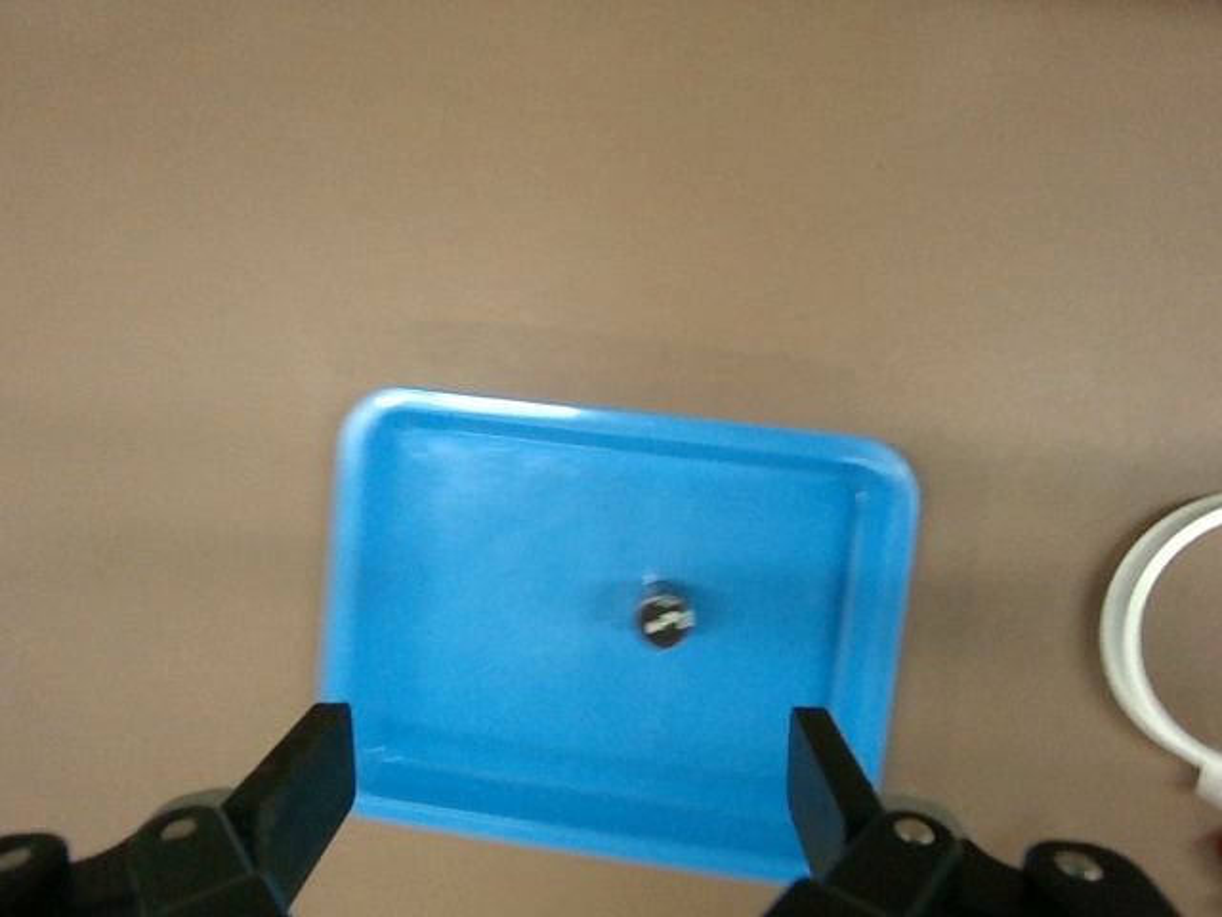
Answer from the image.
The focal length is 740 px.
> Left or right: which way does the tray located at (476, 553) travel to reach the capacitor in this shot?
right
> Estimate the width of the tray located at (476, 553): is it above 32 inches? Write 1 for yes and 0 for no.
0
